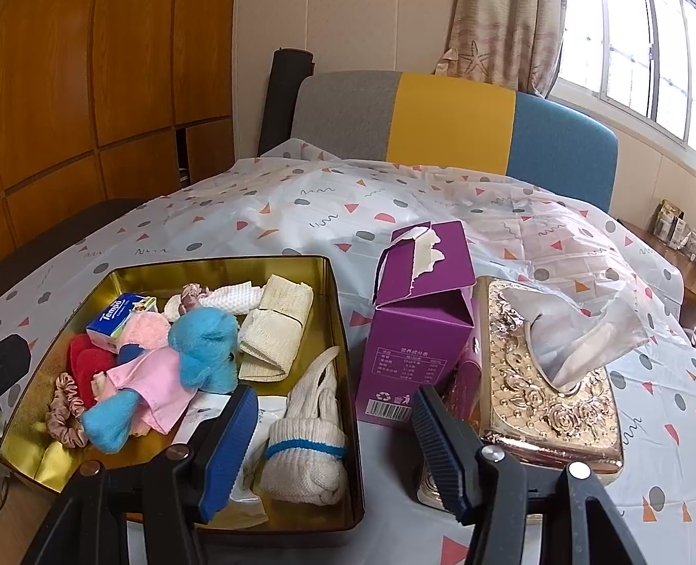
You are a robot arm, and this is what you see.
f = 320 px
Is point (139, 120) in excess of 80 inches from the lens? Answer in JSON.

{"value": false}

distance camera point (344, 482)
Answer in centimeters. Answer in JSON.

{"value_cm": 15.8}

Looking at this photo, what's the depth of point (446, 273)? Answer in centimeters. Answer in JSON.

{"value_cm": 17.5}

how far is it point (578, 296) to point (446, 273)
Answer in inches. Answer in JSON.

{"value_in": 15.8}

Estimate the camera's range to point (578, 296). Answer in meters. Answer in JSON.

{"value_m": 0.418}

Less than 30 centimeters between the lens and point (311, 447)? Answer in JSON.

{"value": true}

